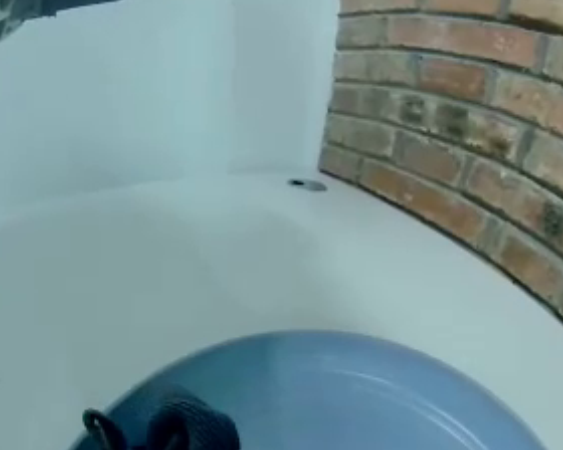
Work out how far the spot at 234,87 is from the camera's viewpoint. Roughly 529 mm.
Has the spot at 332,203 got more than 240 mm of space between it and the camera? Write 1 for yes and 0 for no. 1
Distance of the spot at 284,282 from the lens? Estimated at 268 mm.
